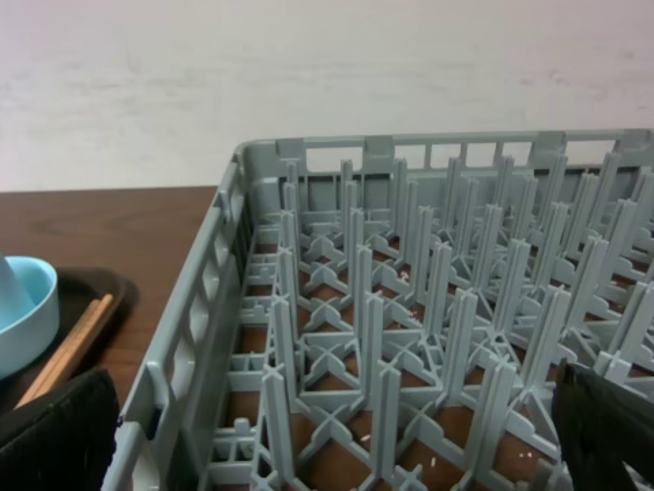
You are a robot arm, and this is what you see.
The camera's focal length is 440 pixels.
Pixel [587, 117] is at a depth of 0.560 metres.
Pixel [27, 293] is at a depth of 0.356 metres.
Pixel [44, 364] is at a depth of 0.327 metres.
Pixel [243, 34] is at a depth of 0.512 metres.
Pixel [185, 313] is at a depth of 0.242 metres.
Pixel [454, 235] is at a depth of 0.462 metres.
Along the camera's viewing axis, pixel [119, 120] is 0.562 metres out.
